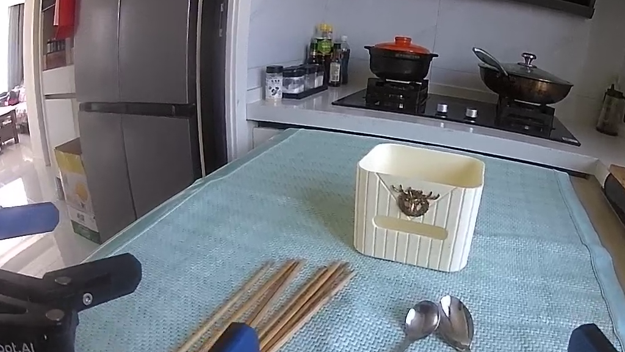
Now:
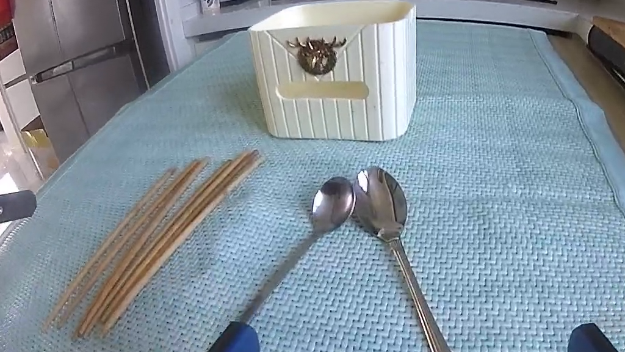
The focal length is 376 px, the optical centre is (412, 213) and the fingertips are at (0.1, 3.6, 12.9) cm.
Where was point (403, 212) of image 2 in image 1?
[472, 331]
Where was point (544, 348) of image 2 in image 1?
out of view
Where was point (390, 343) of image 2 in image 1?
out of view
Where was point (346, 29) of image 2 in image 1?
[440, 187]
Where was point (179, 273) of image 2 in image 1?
out of view
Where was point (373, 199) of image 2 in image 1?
[452, 321]
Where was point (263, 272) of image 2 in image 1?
out of view
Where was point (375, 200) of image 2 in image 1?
[454, 322]
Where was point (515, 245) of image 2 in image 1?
out of view
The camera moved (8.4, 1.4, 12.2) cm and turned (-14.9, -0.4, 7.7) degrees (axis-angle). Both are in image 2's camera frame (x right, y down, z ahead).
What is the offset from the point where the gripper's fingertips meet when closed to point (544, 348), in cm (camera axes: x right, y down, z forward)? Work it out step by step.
In image 1: out of view, so can't triangulate
Estimated depth ≈ 20.7 cm
Right of the camera ≈ 8.0 cm
Down from the camera ≈ 8.1 cm
Offset = (right, down, depth) - fingertips = (8.0, 8.1, 20.7) - (0.1, 3.6, 12.9) = (7.9, 4.5, 7.8) cm
If I closed now, would that point be between the fingertips? no
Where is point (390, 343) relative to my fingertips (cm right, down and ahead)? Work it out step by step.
In image 1: out of view, so can't triangulate
Estimated depth ≈ 21.3 cm
Right of the camera ≈ -1.2 cm
Down from the camera ≈ 7.7 cm
Offset = (right, down, depth) - fingertips = (-1.2, 7.7, 21.3) - (0.1, 3.6, 12.9) = (-1.3, 4.1, 8.4) cm
If I closed now, would that point be between the fingertips? no
